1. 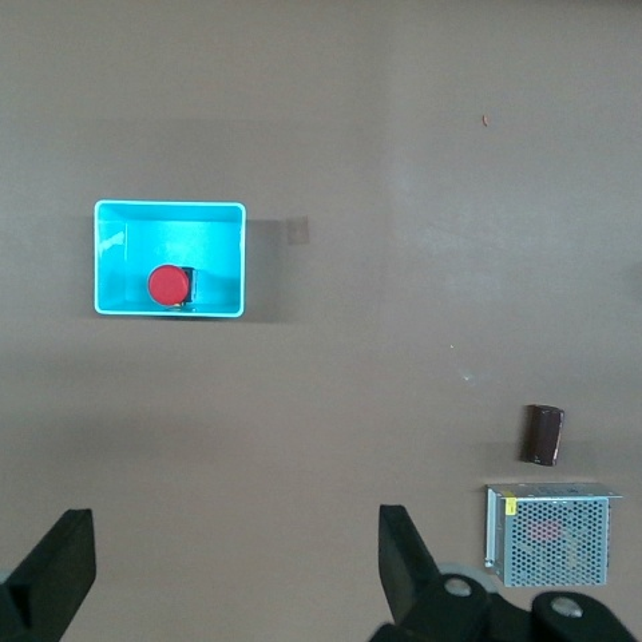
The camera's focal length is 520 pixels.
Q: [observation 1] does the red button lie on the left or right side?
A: left
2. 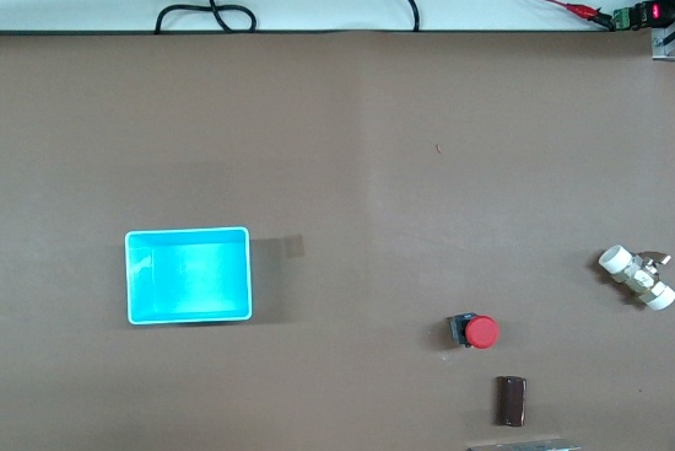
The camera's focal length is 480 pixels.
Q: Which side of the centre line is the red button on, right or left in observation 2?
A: right
